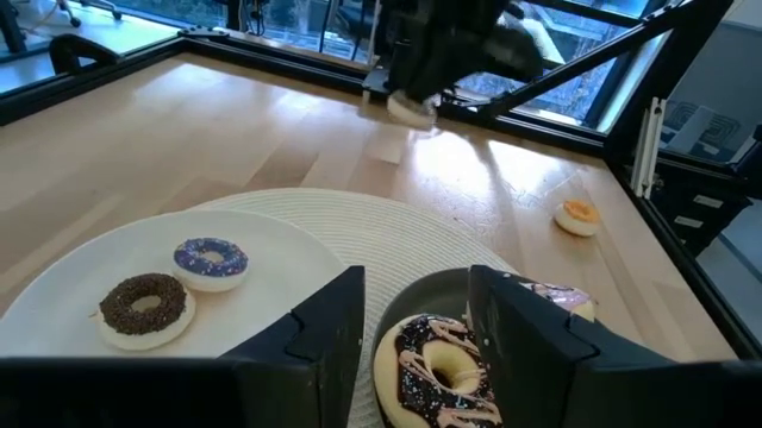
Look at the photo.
In the wrist camera view, aligning the jaws with the tiny brown donut at pixel (147,304) takes a move of 0.15 meters left and 0.07 meters down.
Along where the gripper points, the separation between its tips and the tiny brown donut at pixel (147,304) is 0.09 meters.
Seen from the camera, the tiny purple donut at pixel (211,260) lies at a depth of 0.26 meters.
